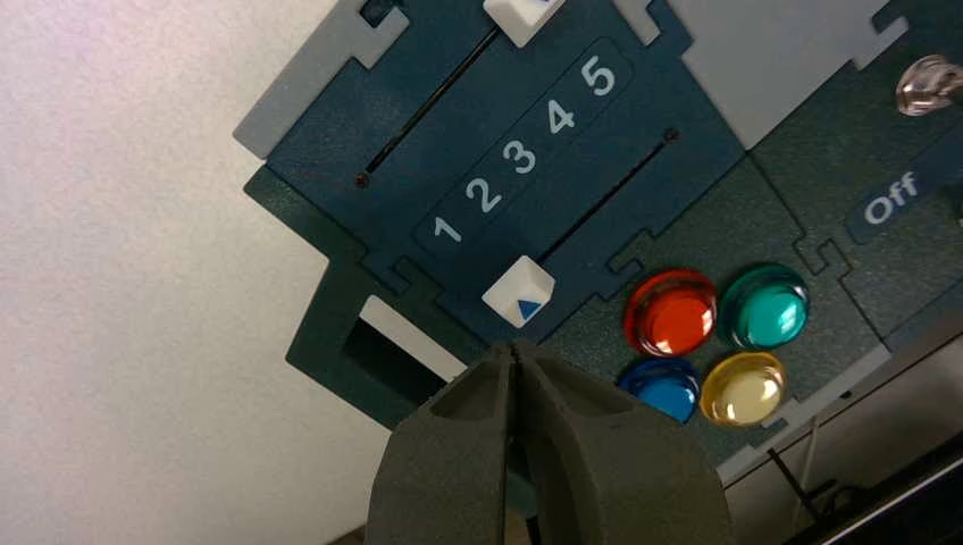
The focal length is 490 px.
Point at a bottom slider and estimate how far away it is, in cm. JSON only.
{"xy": [519, 292], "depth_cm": 14.2}
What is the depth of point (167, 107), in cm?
20.2
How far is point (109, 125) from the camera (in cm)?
20.2
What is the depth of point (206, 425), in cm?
26.6
